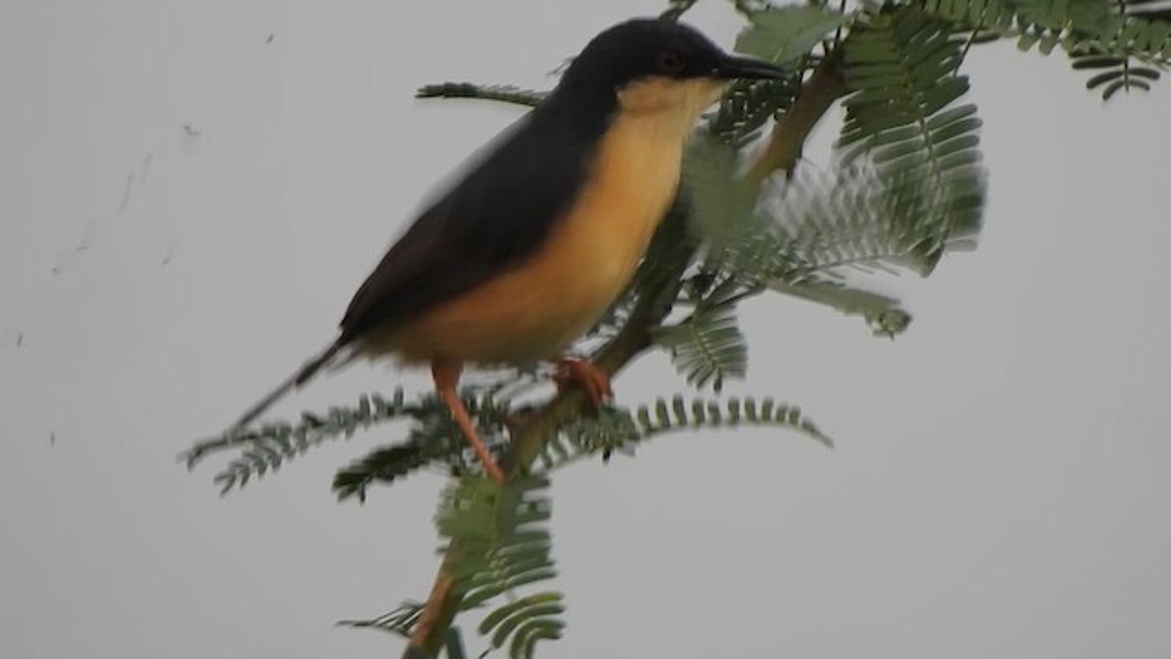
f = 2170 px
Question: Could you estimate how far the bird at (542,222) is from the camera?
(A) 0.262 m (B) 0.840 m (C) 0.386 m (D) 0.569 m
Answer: (C) 0.386 m

